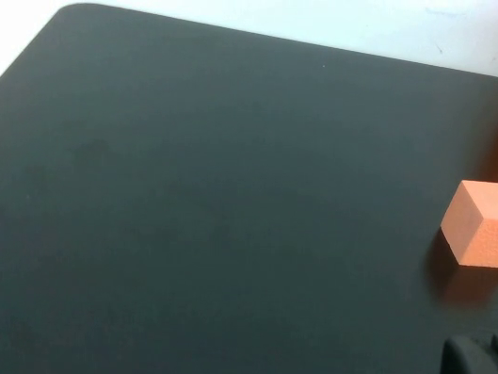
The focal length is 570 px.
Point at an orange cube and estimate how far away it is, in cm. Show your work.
Pixel: (489, 225)
Opposite edges: (486, 266), (495, 183)
Size in the image = √((495 − 486)² + (266 − 183)²) = 83 px
Actual size ≈ 5.1 cm
Depth = focal length × actual size / size in the image = 570 × 5.1 / 83 = 35.0 cm
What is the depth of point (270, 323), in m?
0.282
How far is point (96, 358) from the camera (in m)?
0.252
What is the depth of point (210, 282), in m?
0.298
